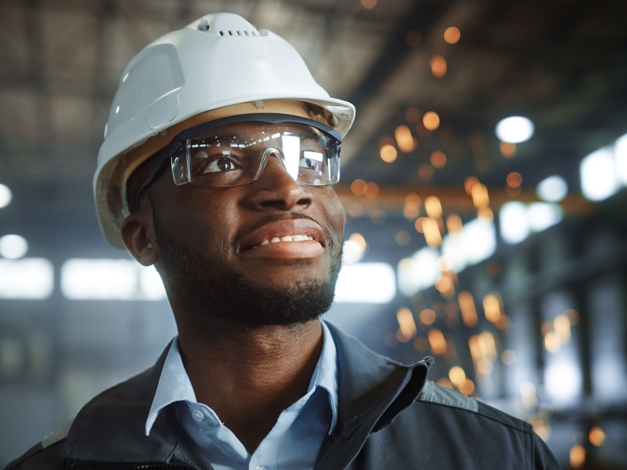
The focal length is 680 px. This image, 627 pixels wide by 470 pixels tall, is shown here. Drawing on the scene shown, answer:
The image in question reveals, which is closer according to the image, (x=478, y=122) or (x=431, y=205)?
(x=431, y=205)

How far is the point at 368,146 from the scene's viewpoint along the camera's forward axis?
498 inches

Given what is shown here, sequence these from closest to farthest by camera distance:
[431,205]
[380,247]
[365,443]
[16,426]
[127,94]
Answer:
[365,443]
[127,94]
[431,205]
[16,426]
[380,247]

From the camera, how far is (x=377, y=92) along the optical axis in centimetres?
1079

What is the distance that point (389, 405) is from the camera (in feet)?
4.81

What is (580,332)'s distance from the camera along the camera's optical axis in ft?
42.8

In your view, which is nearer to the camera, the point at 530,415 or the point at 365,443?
the point at 365,443

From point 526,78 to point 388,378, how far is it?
10211mm

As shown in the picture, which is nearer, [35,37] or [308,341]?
[308,341]

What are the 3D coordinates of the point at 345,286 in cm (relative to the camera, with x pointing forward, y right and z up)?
(1690, 79, -129)

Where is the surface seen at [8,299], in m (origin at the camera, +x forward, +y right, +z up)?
(16.95, -7.82, -1.65)

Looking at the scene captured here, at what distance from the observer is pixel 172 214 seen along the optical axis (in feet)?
5.56

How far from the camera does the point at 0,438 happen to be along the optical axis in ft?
50.8

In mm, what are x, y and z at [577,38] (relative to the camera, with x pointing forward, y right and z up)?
(9842, 3746, 2799)

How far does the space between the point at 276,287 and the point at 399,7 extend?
816 cm

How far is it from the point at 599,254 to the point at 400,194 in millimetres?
6569

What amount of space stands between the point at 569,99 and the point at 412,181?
337cm

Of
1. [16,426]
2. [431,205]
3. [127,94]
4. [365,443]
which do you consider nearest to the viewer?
[365,443]

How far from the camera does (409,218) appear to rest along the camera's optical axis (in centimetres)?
1708

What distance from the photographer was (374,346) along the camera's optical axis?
19088 mm

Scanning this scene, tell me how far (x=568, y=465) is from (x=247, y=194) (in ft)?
34.7

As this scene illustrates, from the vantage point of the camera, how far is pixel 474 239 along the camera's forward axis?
53.3 feet

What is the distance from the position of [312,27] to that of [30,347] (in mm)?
11837
